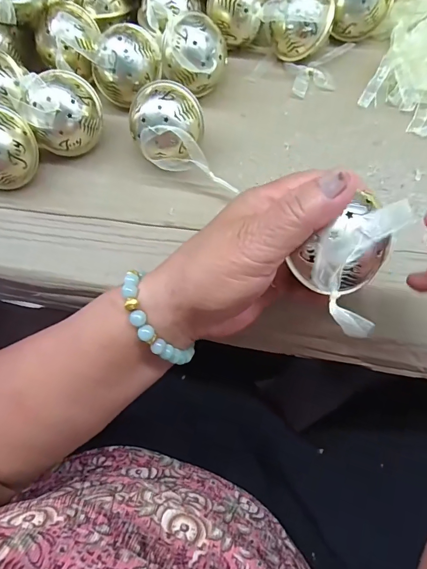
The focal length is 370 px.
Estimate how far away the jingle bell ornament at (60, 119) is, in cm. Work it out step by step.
Edges: (60, 69), (60, 156)
Actual span ≈ 7.1 cm
Span in the image = 156 − 69 = 87 px
Distance = focal length × actual span ÷ span in the image = 370 × 7.1 ÷ 87 = 30.2 cm
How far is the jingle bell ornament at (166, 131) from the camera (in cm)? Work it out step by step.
Edges: (166, 80), (166, 170)
Actual span ≈ 7.3 cm
Span in the image = 170 − 80 = 90 px
Distance = focal length × actual span ÷ span in the image = 370 × 7.3 ÷ 90 = 30.0 cm
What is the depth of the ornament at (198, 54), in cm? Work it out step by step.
Edges: (197, 11), (197, 97)
Actual span ≈ 7.3 cm
Span in the image = 97 − 11 = 86 px
Distance = focal length × actual span ÷ span in the image = 370 × 7.3 ÷ 86 = 31.4 cm
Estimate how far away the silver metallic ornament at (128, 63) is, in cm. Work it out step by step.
Edges: (127, 23), (127, 110)
Actual span ≈ 7.3 cm
Span in the image = 110 − 23 = 87 px
Distance = focal length × actual span ÷ span in the image = 370 × 7.3 ÷ 87 = 31.0 cm
